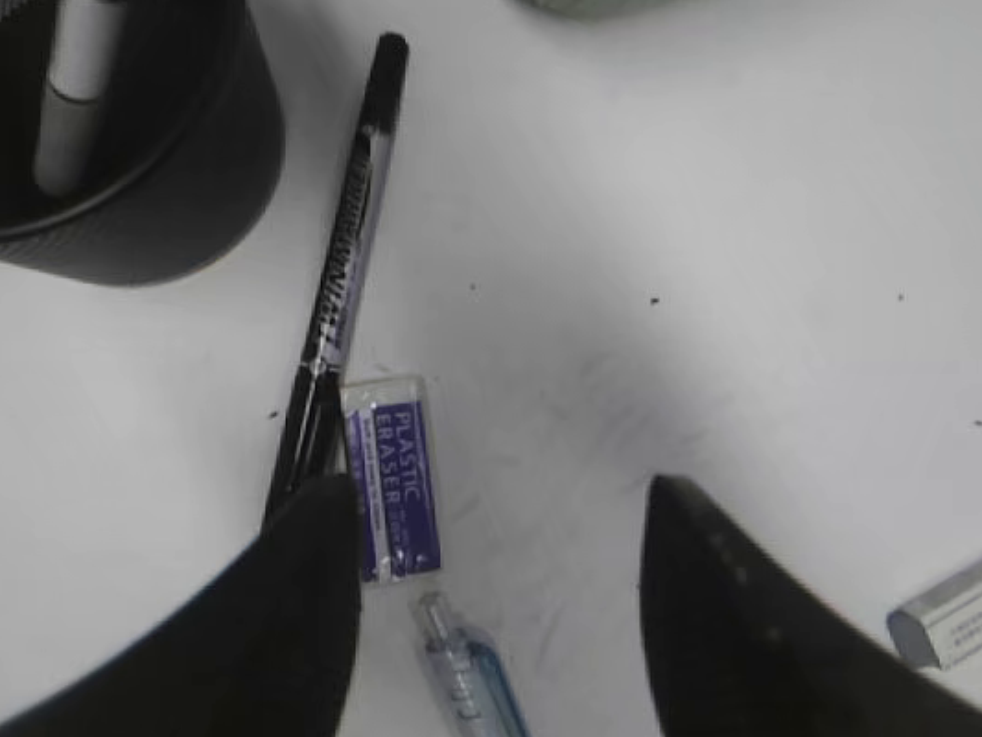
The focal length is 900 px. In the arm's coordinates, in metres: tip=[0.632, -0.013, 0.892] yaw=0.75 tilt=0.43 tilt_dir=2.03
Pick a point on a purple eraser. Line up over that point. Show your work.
Purple eraser: pixel (393, 476)
Where the gripper would land: (436, 454)
Offset right in the picture ≈ -0.010 m
Offset up in the picture ≈ -0.005 m
Picture right, in the arm's axes = (cos(yaw), sin(yaw)) = (cos(0.75), sin(0.75)) = (0.732, 0.682)
Picture up, in the arm's axes = (-sin(yaw), cos(yaw)) = (-0.682, 0.732)
Move = offset right · picture right + offset up · picture up = -0.010 · (0.732, 0.682) + (-0.005) · (-0.682, 0.732) = (-0.004, -0.010) m
New position = tip + move = (0.632, -0.013) + (-0.004, -0.010) = (0.628, -0.023) m
Length of the move = √((-0.004)² + (-0.010)²) = 0.011 m
Lined up before moving (within 0.02 m)? 0.011 < 0.02, so yes
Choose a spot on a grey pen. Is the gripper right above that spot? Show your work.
Grey pen: pixel (78, 56)
Where the gripper would land: (436, 454)
Offset right in the picture ≈ -0.070 m
Offset up in the picture ≈ 0.079 m
Picture right, in the arm's axes = (cos(yaw), sin(yaw)) = (cos(0.75), sin(0.75)) = (0.732, 0.682)
Picture up, in the arm's axes = (-sin(yaw), cos(yaw)) = (-0.682, 0.732)
Move = offset right · picture right + offset up · picture up = -0.070 · (0.732, 0.682) + 0.079 · (-0.682, 0.732) = (-0.105, 0.010) m
New position = tip + move = (0.632, -0.013) + (-0.105, 0.010) = (0.527, -0.003) m
Length of the move = √((-0.105)² + 0.010²) = 0.105 m
Lined up (within 0.02 m)? 0.105 ≥ 0.02, so no
